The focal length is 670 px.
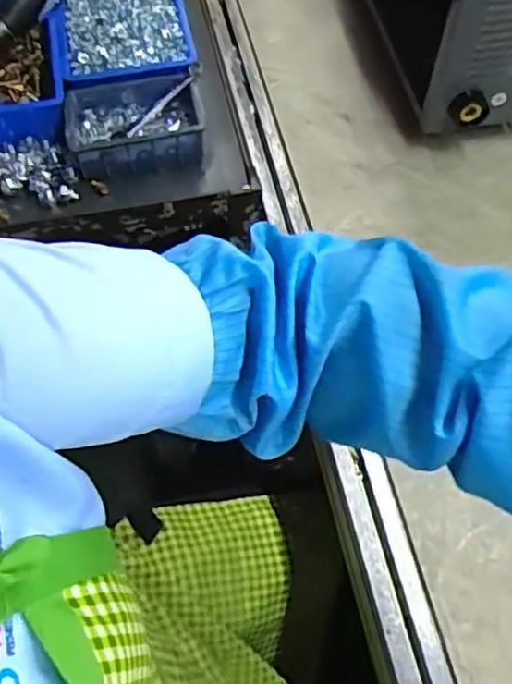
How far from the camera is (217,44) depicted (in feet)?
2.936

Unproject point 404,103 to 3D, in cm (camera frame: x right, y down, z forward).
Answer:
(17.7, -28.5, 79.3)

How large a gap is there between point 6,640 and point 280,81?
0.758m

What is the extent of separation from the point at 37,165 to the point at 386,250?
0.527 m

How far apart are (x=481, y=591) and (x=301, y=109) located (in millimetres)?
560

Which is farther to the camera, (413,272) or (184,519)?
(184,519)

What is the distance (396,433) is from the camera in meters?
0.301

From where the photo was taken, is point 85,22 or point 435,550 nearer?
point 435,550

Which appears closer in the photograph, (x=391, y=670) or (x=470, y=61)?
(x=391, y=670)

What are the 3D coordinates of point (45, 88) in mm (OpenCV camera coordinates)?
(-251, -303, 787)

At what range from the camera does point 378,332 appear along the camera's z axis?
28.9 cm

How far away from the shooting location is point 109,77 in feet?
2.402

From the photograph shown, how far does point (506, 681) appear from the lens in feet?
1.642

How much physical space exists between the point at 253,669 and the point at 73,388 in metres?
0.484

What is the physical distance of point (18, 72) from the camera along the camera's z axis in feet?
2.539

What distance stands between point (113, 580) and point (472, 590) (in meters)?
0.328

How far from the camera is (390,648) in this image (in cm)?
51.2

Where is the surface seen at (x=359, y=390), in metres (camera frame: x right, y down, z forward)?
(0.049, 0.022, 0.314)

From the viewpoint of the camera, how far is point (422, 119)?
72.4 cm

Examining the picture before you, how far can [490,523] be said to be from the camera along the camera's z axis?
56.1cm

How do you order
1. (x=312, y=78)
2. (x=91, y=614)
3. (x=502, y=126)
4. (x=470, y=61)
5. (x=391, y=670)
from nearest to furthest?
(x=91, y=614) < (x=391, y=670) < (x=470, y=61) < (x=502, y=126) < (x=312, y=78)

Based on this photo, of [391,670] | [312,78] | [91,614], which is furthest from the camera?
[312,78]

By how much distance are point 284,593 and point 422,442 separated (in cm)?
47.8
